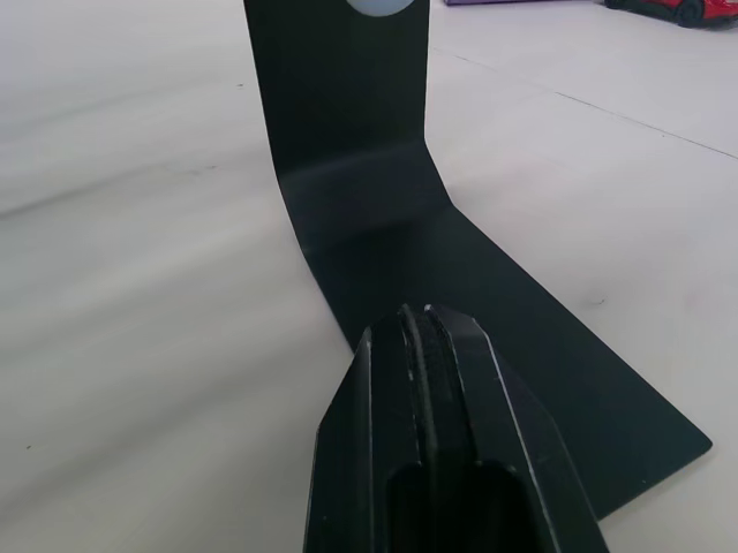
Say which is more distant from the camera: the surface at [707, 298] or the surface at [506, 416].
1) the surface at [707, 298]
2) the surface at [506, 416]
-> 1
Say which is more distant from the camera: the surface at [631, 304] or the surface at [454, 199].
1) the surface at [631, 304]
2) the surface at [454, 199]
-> 2
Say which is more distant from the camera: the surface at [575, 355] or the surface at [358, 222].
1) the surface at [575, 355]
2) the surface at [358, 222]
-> 2
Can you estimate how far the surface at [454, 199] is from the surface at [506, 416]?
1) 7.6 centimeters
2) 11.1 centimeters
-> 2
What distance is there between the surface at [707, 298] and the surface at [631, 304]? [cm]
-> 2.1 centimeters
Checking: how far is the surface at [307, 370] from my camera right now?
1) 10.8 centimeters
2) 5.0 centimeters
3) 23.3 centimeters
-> 1
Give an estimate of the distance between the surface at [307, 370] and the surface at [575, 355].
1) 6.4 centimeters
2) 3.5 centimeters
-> 1
